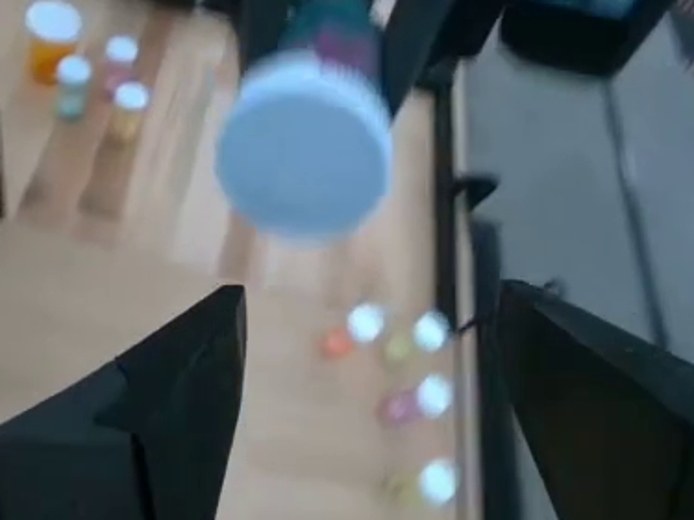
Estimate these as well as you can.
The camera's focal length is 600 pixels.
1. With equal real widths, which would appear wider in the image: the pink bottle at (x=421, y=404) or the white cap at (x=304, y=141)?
the white cap
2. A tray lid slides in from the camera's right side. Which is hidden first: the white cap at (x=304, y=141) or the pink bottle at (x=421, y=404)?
the pink bottle
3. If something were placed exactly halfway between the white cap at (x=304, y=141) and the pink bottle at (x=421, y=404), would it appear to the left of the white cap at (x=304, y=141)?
no
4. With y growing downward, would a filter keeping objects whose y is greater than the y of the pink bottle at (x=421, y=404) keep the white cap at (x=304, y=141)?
no
